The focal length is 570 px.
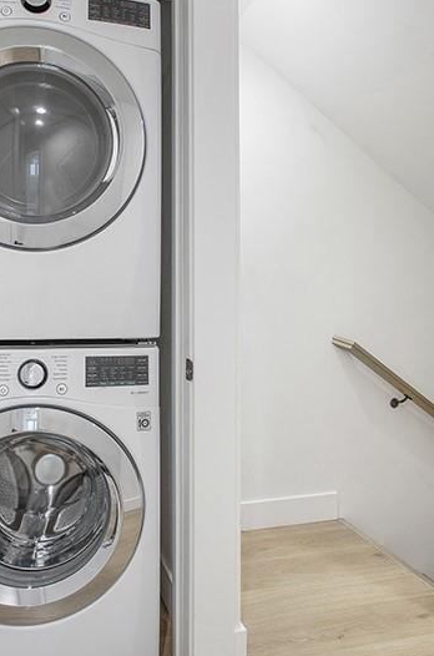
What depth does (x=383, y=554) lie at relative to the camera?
241 centimetres

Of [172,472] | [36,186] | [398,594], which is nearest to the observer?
[36,186]

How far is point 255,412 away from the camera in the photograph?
260 centimetres

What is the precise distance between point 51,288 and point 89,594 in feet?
2.63

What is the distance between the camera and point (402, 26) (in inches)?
76.1

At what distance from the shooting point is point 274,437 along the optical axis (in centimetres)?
264

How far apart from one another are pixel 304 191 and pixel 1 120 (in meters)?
1.52

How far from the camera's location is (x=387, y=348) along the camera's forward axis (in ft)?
9.11

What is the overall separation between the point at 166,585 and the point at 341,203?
1759 mm

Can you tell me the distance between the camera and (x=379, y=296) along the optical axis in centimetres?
275

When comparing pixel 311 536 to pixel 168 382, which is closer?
pixel 168 382

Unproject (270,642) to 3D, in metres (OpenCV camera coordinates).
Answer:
(0.16, 0.96, 1.82)

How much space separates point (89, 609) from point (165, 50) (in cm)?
167

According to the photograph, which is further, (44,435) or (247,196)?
(247,196)

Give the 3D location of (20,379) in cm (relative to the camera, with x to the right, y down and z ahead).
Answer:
(-50, 13, 145)

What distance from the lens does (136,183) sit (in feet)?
4.92

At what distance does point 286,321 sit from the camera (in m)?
2.62

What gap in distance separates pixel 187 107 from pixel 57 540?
1212 mm

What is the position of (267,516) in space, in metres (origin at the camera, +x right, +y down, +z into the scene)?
(0.22, 0.84, 2.65)

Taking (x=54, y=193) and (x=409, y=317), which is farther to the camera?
(x=409, y=317)

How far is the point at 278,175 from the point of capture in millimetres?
2556

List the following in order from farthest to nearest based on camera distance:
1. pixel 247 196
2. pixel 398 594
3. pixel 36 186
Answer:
pixel 247 196, pixel 398 594, pixel 36 186

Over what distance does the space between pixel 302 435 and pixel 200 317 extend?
135 cm
